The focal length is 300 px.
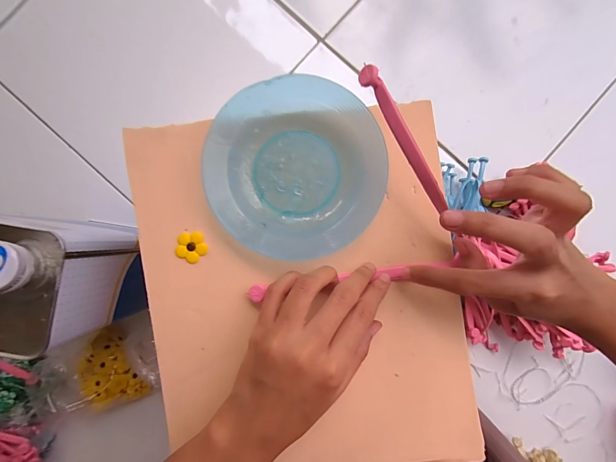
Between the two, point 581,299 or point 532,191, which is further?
point 581,299

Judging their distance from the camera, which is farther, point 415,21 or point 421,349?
point 415,21

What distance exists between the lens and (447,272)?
197 mm

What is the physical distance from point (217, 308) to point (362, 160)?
16.1cm

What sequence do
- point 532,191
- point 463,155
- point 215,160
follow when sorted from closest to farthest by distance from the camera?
point 532,191, point 215,160, point 463,155

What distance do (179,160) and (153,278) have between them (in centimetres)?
9.6

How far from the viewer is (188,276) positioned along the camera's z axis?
23.9 cm

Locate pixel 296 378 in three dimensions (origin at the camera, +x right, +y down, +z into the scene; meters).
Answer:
(-0.007, 0.088, 0.182)

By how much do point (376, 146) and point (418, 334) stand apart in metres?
0.15

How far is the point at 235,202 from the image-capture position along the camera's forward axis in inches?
8.88

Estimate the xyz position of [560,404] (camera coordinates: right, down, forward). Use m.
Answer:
(0.387, 0.266, 0.466)

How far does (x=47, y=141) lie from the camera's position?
47.0cm

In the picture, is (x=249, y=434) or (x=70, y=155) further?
(x=70, y=155)

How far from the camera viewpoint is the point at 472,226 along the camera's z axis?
0.16 metres

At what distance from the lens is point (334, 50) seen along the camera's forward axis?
487 millimetres

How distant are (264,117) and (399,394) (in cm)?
23.8

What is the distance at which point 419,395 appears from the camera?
0.23m

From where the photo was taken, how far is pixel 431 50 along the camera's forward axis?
489 millimetres

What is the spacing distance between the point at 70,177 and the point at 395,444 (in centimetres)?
57.4

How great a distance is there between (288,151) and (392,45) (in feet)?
1.23

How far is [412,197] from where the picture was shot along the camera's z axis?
9.27 inches

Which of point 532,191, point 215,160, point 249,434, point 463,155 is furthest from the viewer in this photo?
point 463,155

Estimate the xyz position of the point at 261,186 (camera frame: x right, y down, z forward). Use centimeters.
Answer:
(-3.6, -3.5, 23.9)
